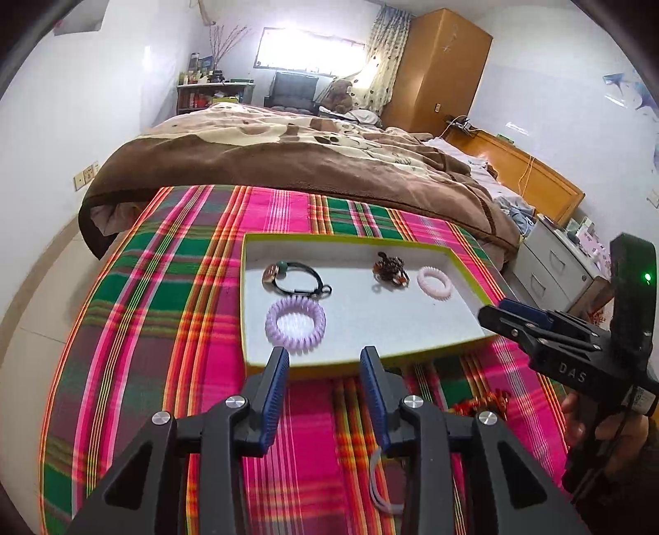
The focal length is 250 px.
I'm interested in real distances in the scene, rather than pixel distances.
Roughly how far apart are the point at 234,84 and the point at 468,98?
2202 mm

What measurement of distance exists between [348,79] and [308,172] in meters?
2.344

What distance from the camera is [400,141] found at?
124.6cm

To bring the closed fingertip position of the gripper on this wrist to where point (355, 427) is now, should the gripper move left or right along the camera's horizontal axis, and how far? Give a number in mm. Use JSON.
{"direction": "right", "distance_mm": 21}

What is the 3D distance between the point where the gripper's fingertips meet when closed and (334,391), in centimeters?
7.1

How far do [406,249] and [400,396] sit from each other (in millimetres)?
260

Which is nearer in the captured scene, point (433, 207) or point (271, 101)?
point (433, 207)

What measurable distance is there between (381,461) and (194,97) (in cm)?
287.4

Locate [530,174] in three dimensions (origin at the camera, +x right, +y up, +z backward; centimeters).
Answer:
(129.4, 72.2, -108.9)

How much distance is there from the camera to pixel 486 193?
1.072m

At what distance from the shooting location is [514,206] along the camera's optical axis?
102.9cm

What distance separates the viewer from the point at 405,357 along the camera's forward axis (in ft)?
0.626

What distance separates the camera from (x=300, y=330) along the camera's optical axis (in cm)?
21.7

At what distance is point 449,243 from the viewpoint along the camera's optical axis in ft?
1.358

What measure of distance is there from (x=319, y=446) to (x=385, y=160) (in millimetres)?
1078

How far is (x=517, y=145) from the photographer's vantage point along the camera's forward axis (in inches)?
46.79

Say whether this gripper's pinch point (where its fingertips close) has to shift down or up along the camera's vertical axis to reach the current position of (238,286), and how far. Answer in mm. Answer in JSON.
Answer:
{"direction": "up", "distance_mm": 36}

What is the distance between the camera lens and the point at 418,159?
44.80 inches

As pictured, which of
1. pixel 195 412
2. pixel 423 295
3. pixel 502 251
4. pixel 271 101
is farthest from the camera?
pixel 271 101

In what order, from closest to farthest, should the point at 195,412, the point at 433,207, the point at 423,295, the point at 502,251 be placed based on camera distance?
the point at 195,412
the point at 423,295
the point at 433,207
the point at 502,251

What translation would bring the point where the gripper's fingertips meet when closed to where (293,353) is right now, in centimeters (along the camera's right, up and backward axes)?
(-2.7, -1.8, -6.8)

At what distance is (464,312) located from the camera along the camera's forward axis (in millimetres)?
287

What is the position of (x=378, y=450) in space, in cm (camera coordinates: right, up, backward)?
(3.8, -11.8, -15.4)

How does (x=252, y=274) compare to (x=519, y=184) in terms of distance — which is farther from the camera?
(x=519, y=184)

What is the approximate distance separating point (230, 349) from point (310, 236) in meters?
0.146

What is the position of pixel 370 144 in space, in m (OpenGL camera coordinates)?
(0.201, 0.664, -1.022)

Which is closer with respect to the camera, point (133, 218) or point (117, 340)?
point (117, 340)
